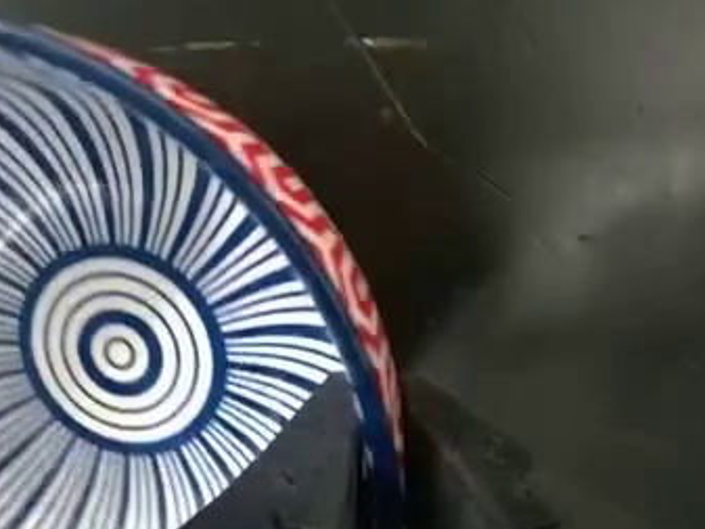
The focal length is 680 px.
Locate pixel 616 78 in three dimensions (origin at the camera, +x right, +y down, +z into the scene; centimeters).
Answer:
(4.7, -3.3, 12.5)

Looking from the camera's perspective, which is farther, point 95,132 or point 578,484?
point 578,484

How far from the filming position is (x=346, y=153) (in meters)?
0.13

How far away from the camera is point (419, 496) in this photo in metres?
0.08

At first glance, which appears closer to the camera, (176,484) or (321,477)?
(321,477)

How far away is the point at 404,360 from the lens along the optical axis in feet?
0.46

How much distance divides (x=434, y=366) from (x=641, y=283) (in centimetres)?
4.3

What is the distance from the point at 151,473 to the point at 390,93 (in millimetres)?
89

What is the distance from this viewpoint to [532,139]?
129 mm

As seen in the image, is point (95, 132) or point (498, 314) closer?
point (95, 132)

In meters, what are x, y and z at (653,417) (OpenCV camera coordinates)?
(0.060, 0.031, 0.138)

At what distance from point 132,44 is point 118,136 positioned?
1.16 inches

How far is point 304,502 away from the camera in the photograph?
6.3 cm

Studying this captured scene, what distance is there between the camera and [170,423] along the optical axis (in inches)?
5.26

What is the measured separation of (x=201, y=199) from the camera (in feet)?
0.38

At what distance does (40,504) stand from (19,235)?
55mm

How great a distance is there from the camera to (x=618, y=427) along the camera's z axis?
0.457 feet

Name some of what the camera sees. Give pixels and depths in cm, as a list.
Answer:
- small bowl [17, 337]: 13.5 cm
